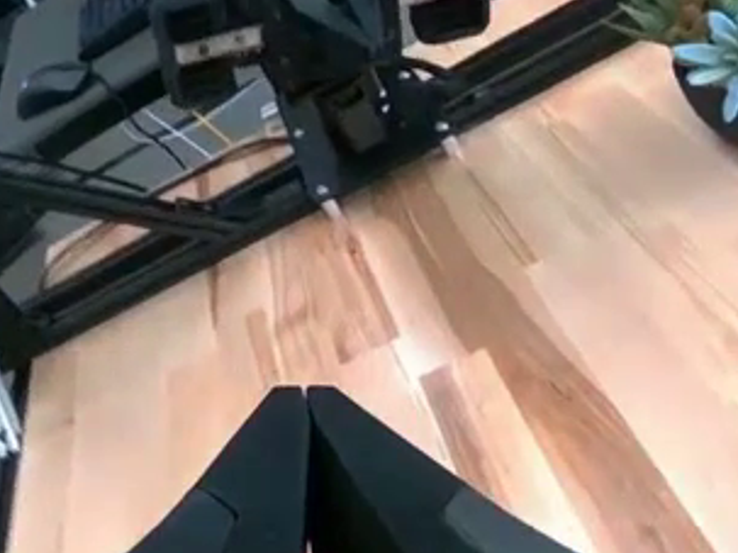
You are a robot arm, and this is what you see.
Quick one: depth of the spot at pixel (256, 520)?
A. 2.6 in
B. 5.9 in
C. 3.9 in
A
Calculate the distance from the spot at pixel (15, 149) to the spot at pixel (734, 400).
A. 50.2 in
B. 32.2 in
B
Would you say the spot at pixel (602, 291) sits under 14 in away from the camera?
A. No
B. Yes
A
Camera distance of the spot at pixel (734, 400)?
A. 5.9 in
B. 3.6 in
C. 16.1 in
D. 9.8 in
C
Give the depth of the spot at pixel (668, 235) relative to the camera.
A. 9.5 in
B. 19.7 in
B
Give me the direct distance from the spot at pixel (256, 520) to the spot at pixel (602, 291).
A. 33.1 in
B. 17.5 in
B
Which one's further back, the spot at pixel (15, 149) or the spot at pixel (132, 298)?
A. the spot at pixel (132, 298)
B. the spot at pixel (15, 149)
B
